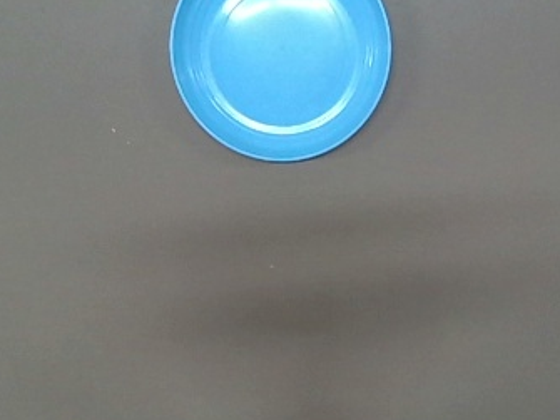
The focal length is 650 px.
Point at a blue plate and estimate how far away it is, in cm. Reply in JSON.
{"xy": [281, 34], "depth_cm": 59.0}
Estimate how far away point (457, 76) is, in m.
0.601
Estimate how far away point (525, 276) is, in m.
0.646
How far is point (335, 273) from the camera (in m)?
0.649
